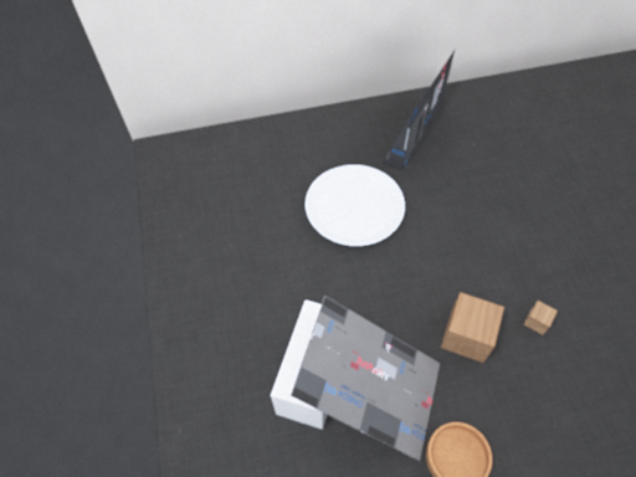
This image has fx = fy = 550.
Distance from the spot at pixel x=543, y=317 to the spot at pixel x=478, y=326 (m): 0.10 metres
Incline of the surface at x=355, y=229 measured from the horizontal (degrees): 0 degrees
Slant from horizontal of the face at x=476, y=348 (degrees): 90 degrees
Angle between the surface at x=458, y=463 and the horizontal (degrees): 0 degrees
